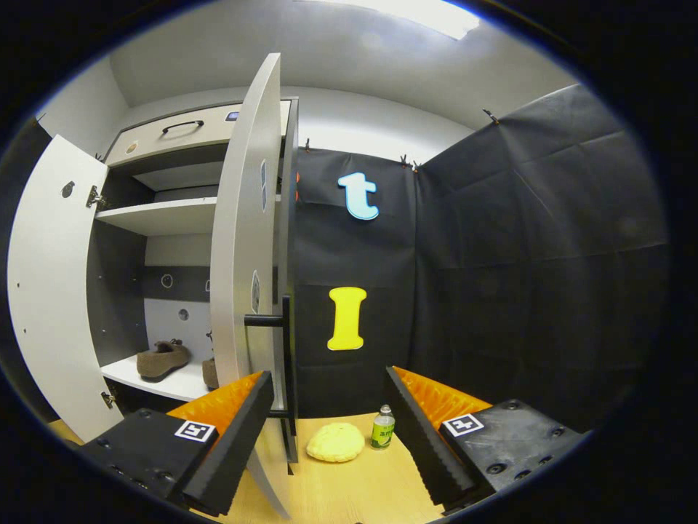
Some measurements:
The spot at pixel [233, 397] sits 9 centimeters from the camera.
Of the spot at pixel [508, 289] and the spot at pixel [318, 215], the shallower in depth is the spot at pixel [508, 289].
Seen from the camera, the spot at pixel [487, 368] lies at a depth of 60 centimeters.
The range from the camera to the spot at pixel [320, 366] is 92 centimeters.
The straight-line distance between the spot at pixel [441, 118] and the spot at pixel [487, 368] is 261 centimeters.
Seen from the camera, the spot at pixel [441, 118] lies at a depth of 193 centimeters.
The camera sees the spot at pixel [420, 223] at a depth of 103 centimeters.
